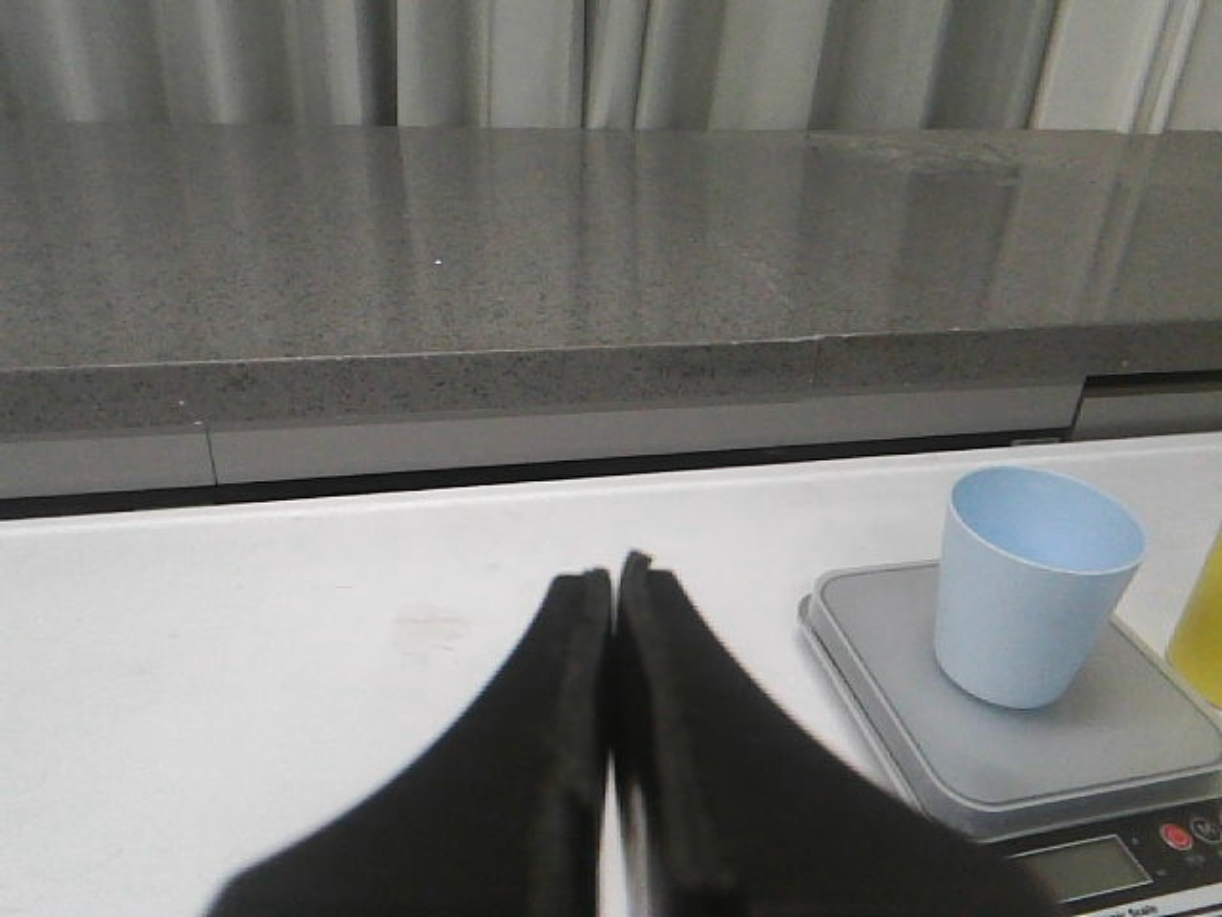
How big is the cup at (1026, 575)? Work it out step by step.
Real size ≈ 10.0 cm
Edges: (978, 696), (1066, 476)
Size in pixels = sqrt((1066 - 978)^2 + (696 - 476)^2) = 237 px
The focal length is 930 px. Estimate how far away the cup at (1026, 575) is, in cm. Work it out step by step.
Depth = focal length * real size / size in pixels = 930 * 10.0 / 237 = 39.2 cm
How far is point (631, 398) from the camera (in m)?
0.58
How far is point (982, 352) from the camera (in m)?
0.62
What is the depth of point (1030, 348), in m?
0.63
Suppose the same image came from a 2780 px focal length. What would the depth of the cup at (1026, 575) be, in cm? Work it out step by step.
Depth = focal length * real size / size in pixels = 2780 * 10.0 / 237 = 117.3 cm
